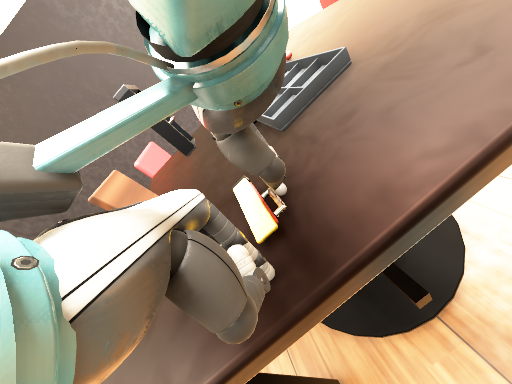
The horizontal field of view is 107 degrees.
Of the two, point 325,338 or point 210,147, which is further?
point 325,338

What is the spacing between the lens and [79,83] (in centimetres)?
147.8

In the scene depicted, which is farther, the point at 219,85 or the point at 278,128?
the point at 278,128

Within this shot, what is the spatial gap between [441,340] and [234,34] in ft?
2.892

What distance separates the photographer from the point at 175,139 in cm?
64.3

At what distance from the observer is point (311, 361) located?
0.720 m

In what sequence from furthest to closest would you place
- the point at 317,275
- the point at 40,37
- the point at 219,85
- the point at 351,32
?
1. the point at 40,37
2. the point at 351,32
3. the point at 317,275
4. the point at 219,85

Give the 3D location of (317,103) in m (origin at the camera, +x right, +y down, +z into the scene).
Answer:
(0.096, -0.138, 0.296)

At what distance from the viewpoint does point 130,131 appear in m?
0.069

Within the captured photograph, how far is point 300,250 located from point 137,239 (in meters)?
0.133

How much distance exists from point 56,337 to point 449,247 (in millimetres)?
929

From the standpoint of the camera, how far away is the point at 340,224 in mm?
155

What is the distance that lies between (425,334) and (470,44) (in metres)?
0.769

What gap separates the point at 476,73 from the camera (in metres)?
0.155

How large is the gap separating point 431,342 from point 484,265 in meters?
0.286

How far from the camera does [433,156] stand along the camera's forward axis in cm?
13.9

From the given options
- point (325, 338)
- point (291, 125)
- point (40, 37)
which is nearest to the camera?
point (291, 125)

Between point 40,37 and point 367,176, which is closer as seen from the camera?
point 367,176

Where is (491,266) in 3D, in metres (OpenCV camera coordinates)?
(0.711, 0.225, 0.574)

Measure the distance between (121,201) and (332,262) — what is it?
0.972ft

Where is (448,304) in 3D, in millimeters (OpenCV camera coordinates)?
(592, 346, 585)

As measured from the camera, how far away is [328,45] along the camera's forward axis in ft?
1.357

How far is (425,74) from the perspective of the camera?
0.189 meters
